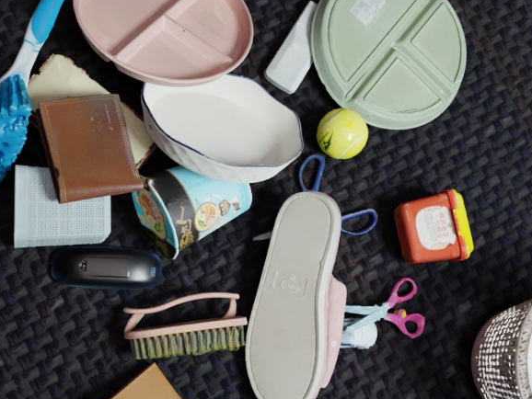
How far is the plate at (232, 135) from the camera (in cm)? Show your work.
Edge pixels: (147, 128), (301, 129)
Real size across the view ≈ 18.7 cm
Apparent size = √((301 − 147)² + (129 − 128)²) = 154 px
Focal length ≈ 840 px
Depth = focal length × real size ÷ apparent size = 840 × 18.7 ÷ 154 = 102.0 cm
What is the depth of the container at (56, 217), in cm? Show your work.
Edge pixels: (13, 206), (110, 206)
Real size across the view ≈ 11.5 cm
Apparent size = 110 − 13 = 97 px
Depth = focal length × real size ÷ apparent size = 840 × 11.5 ÷ 97 = 99.6 cm
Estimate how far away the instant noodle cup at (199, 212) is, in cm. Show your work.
Edge pixels: (156, 243), (248, 183)
Real size across the view ≈ 13.3 cm
Apparent size = √((248 − 156)² + (243 − 183)²) = 110 px
Depth = focal length × real size ÷ apparent size = 840 × 13.3 ÷ 110 = 101.6 cm
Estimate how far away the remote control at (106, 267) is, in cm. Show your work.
Edge pixels: (49, 264), (163, 270)
Real size across the view ≈ 14.0 cm
Apparent size = √((163 − 49)² + (270 − 264)²) = 114 px
Depth = focal length × real size ÷ apparent size = 840 × 14.0 ÷ 114 = 103.2 cm
